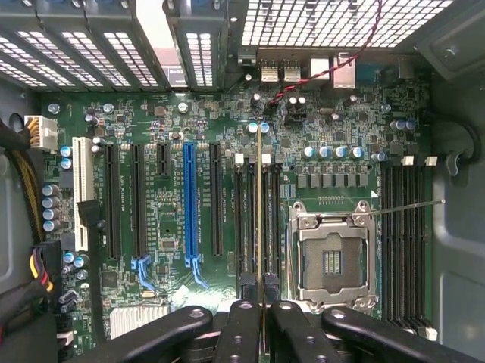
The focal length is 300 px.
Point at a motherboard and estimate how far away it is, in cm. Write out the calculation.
Pixel: (216, 189)
Endpoints: (44, 225), (406, 204)
Size in the image = sqrt((406 - 44)^2 + (225 - 204)^2) = 363 px
Real size: about 29.2 cm
Distance = focal length * real size / size in the image = 300 * 29.2 / 363 = 24.1 cm
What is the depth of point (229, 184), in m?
0.244
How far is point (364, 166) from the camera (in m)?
0.252
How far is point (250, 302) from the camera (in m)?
0.114
